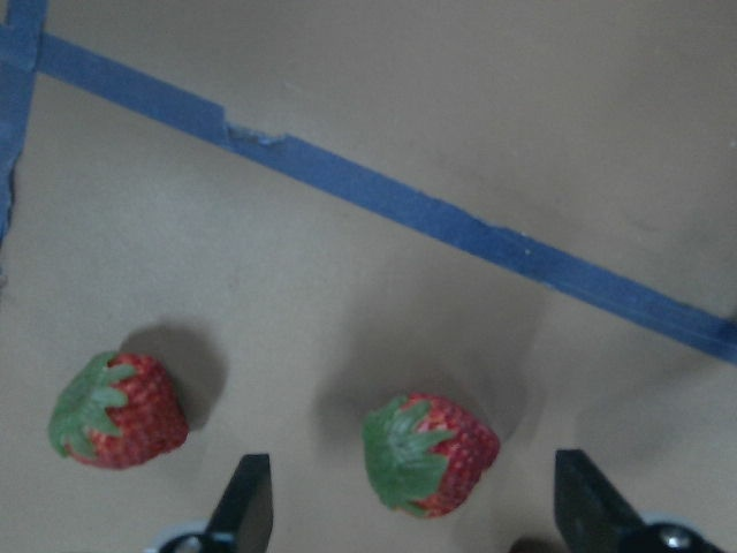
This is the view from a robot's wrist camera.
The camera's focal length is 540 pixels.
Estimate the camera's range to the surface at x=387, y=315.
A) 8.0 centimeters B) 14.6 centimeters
B) 14.6 centimeters
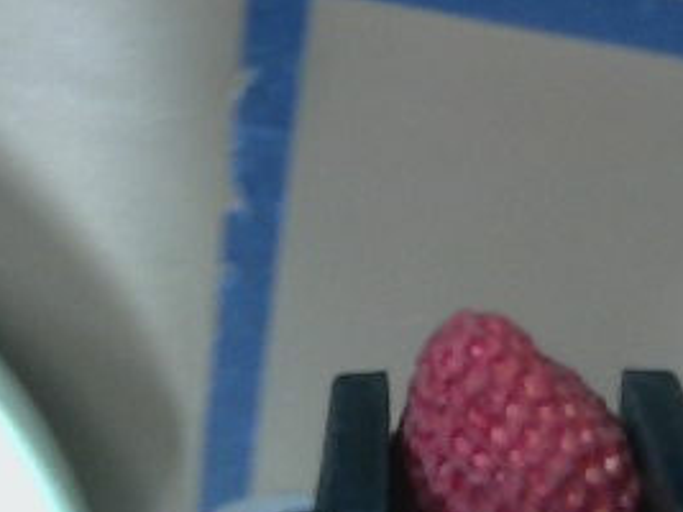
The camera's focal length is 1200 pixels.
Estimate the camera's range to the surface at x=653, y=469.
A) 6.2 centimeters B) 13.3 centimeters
B) 13.3 centimeters
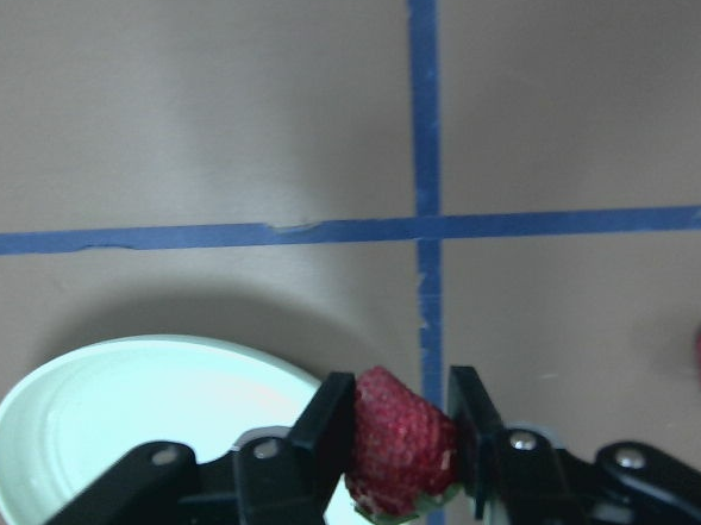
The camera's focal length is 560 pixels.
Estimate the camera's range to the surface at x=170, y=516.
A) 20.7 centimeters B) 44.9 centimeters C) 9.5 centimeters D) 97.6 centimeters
C) 9.5 centimeters
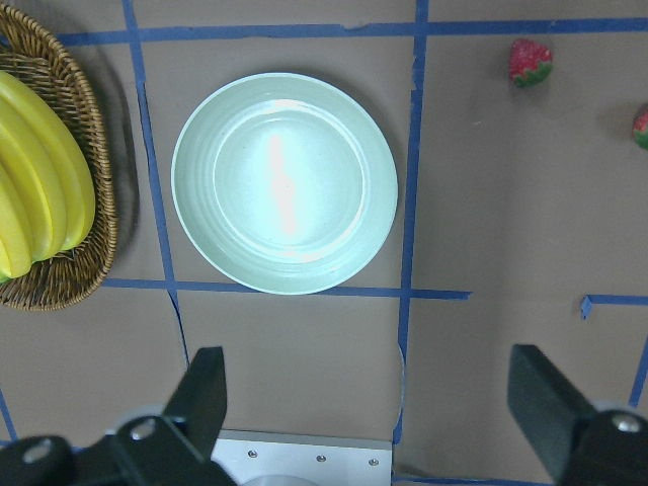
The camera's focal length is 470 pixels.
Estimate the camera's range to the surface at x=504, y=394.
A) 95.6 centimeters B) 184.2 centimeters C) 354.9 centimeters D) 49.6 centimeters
D) 49.6 centimeters
